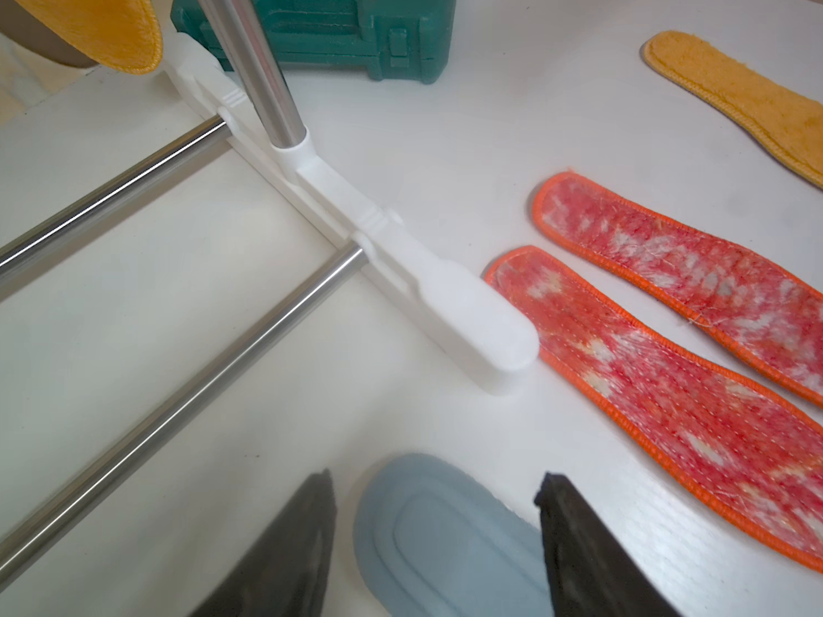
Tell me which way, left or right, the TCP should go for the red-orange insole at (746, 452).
right
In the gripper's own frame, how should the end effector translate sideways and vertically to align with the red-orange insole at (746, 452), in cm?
right 16.5, down 7.7
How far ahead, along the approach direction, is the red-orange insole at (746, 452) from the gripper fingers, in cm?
7.6
